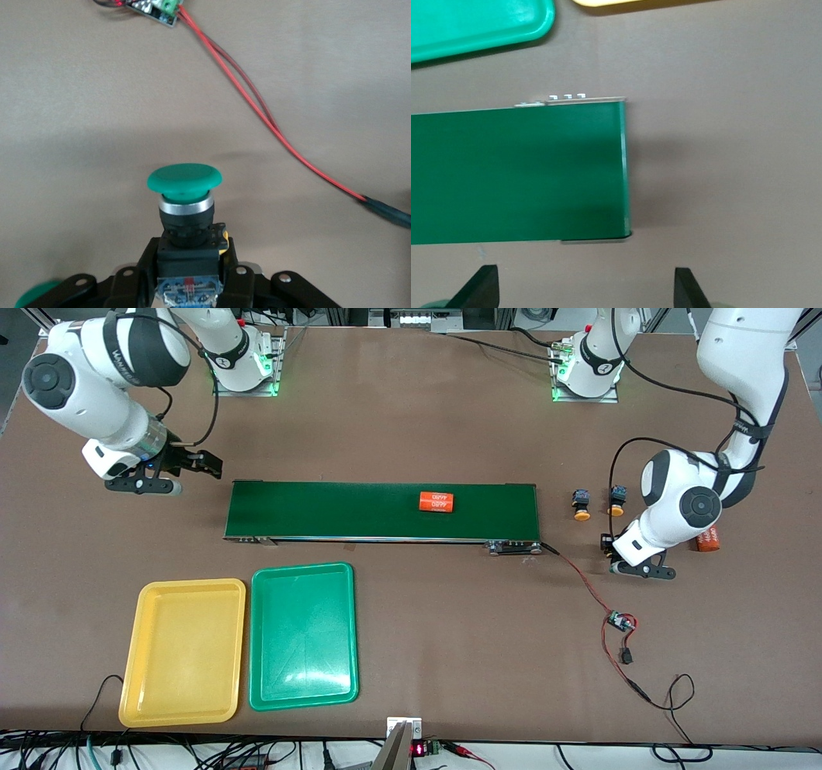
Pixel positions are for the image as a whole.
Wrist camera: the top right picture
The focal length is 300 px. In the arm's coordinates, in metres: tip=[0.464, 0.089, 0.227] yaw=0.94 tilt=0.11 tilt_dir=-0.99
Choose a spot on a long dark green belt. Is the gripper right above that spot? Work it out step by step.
Long dark green belt: pixel (491, 176)
Going straight down, the gripper lands at: (603, 187)
Gap right in the image ≈ -0.121 m
Gap up in the image ≈ 0.013 m
Image right, in the arm's axes = (cos(yaw), sin(yaw)) = (cos(0.94), sin(0.94)) = (0.590, 0.808)
Image up, in the arm's axes = (-sin(yaw), cos(yaw)) = (-0.808, 0.590)
Move = gap right × image right + gap up × image up = -0.121 × (0.590, 0.808) + 0.013 × (-0.808, 0.590) = (-0.082, -0.090) m
Goal = tip + move = (0.464, 0.089) + (-0.082, -0.090) = (0.382, -0.001) m
Length of the move = √((-0.082)² + (-0.090)²) = 0.122 m
Lined up (within 0.02 m)? 0.122 ≥ 0.02, so no
